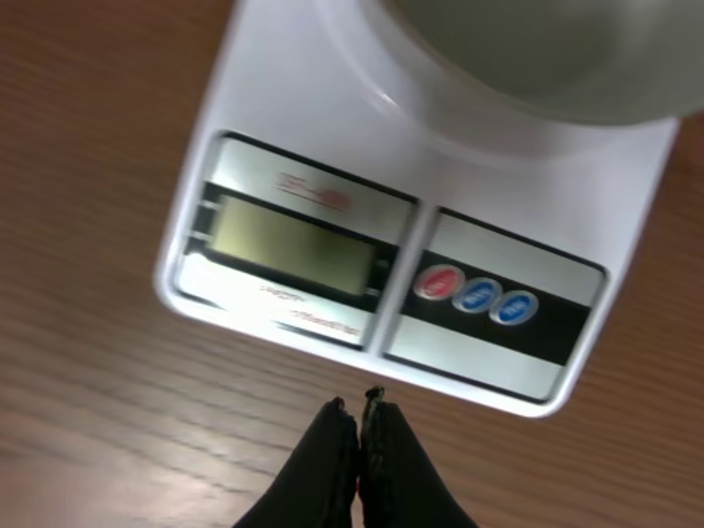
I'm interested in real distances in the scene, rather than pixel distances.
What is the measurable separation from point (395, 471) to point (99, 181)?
14.8 cm

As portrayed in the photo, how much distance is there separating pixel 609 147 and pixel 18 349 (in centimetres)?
21.5

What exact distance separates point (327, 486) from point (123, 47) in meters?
0.161

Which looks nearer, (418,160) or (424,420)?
(418,160)

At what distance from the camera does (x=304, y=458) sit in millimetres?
70

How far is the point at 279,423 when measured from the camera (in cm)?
17.9

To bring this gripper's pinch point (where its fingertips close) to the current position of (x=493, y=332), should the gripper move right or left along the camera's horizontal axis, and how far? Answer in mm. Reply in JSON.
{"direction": "right", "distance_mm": 49}

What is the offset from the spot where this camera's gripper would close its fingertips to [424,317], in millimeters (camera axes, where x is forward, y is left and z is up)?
(69, -24, 15)

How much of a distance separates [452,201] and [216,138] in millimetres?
78

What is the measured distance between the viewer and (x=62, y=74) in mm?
161

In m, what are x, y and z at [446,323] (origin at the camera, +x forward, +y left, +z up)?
(0.166, -0.033, -0.021)

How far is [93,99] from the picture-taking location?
0.534 ft

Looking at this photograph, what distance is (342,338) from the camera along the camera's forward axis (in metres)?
0.164

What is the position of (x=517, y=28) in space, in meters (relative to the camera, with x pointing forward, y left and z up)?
(0.145, -0.051, 0.073)

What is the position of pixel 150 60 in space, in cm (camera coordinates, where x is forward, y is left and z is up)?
(16.4, 6.9, 7.0)

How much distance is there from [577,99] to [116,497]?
20.1 centimetres

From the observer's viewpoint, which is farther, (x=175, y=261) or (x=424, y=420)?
(x=424, y=420)

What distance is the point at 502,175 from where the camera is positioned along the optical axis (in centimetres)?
15.7

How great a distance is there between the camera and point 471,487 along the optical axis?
18.9 cm

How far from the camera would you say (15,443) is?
0.555 ft

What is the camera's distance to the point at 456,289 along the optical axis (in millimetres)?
163

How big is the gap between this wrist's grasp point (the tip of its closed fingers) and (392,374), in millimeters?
74

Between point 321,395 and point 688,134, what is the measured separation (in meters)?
0.179

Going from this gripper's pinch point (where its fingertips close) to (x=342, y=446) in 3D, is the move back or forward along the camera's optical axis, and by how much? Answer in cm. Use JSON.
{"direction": "back", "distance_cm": 1.9}
